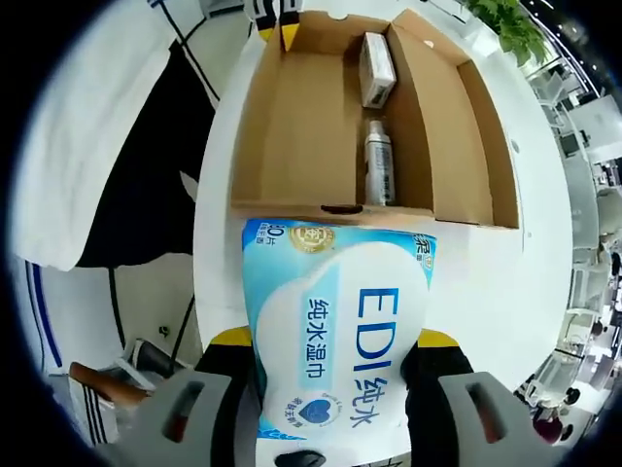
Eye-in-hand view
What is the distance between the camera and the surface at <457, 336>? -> It's 24.8 centimeters away.
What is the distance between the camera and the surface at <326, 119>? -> It's 23.0 centimeters away.
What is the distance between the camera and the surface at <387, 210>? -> It's 13.8 centimeters away.
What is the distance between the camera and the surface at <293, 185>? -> It's 22.1 centimeters away.
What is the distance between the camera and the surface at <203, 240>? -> It's 20.7 centimeters away.
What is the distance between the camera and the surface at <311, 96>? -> It's 22.9 centimeters away.
